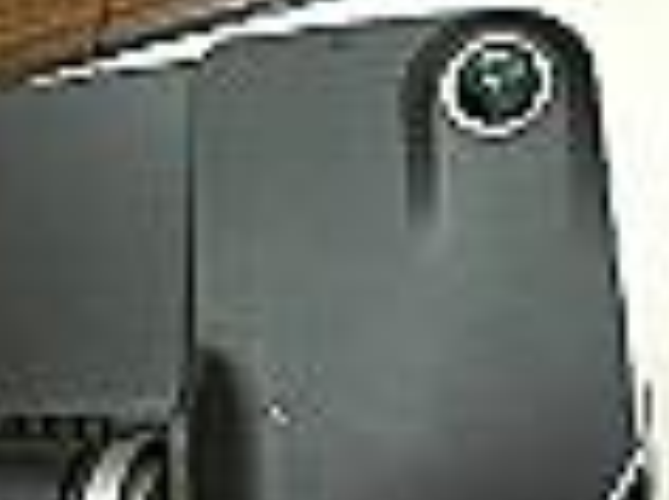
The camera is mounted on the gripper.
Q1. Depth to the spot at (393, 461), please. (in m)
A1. Approx. 0.411 m

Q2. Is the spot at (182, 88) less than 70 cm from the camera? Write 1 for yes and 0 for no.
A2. 1

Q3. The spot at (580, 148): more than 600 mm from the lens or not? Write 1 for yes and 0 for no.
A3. 0

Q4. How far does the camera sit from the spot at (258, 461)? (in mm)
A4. Approx. 412 mm

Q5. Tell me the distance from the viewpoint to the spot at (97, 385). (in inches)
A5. Approx. 18.1 in

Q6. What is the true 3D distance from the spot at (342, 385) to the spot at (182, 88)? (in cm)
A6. Approx. 21.8 cm

